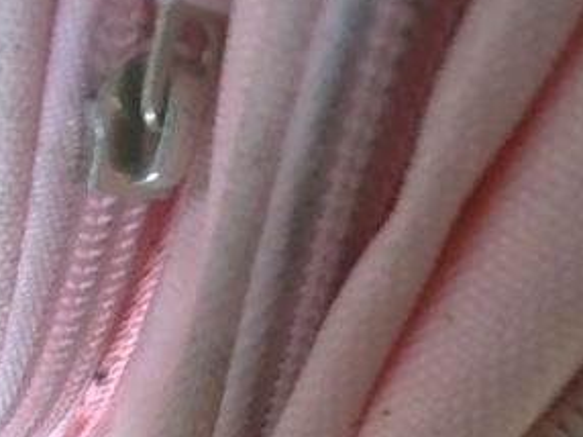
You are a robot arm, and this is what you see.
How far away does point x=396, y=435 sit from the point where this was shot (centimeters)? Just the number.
7.1

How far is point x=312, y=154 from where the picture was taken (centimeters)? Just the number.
7.3

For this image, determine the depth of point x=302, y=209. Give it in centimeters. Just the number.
7.5

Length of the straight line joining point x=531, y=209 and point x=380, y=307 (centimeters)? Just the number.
1.5

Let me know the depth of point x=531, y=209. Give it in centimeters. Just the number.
6.5

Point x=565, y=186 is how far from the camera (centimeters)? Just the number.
6.4

